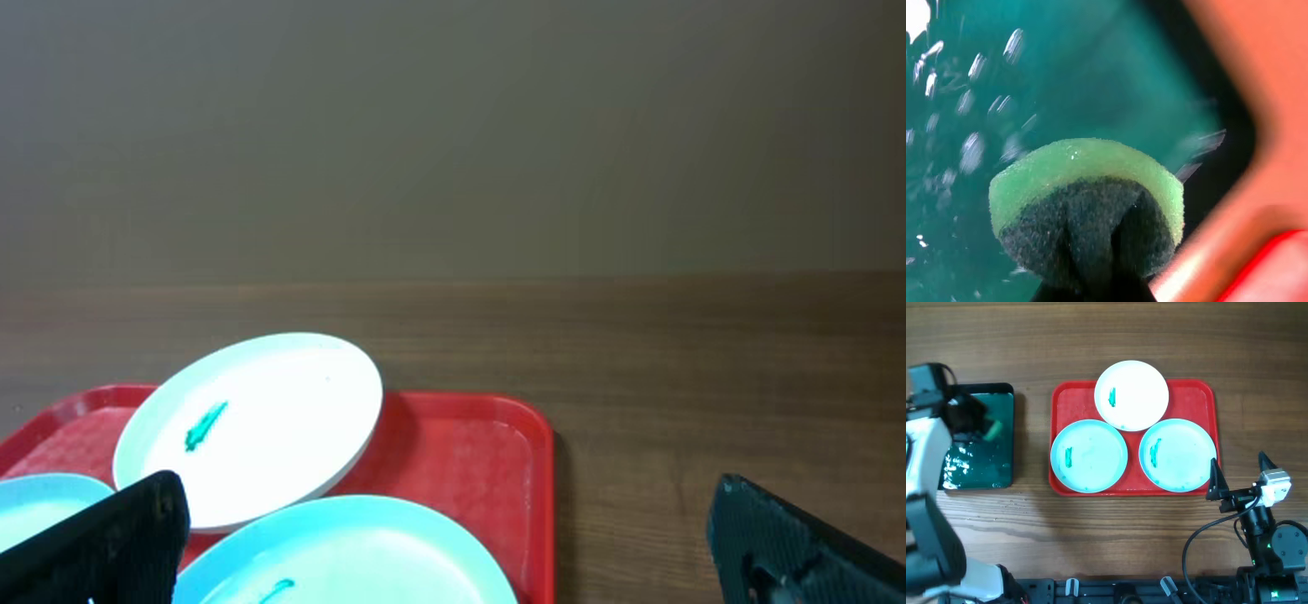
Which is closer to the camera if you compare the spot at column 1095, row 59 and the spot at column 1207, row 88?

Comparing the spot at column 1095, row 59 and the spot at column 1207, row 88, the smaller distance from the camera belongs to the spot at column 1095, row 59.

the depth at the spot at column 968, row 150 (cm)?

The estimated depth of the spot at column 968, row 150 from the camera is 14.3 centimeters.

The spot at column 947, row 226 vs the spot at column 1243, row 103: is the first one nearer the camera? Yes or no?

yes

